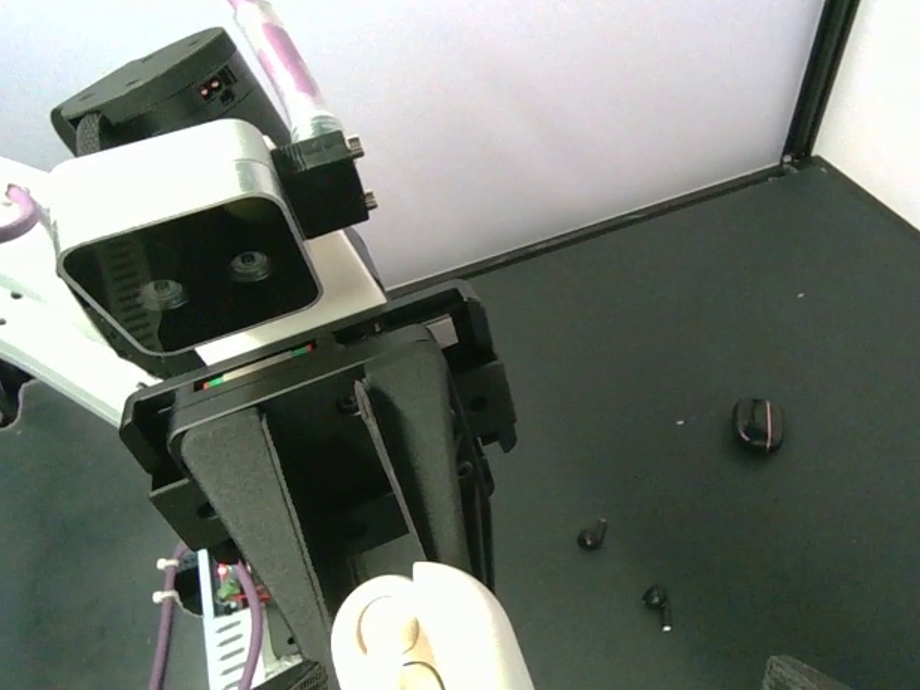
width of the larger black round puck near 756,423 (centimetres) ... 4.5
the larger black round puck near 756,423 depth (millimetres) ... 586
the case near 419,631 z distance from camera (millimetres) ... 137
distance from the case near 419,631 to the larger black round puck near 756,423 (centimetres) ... 50.4
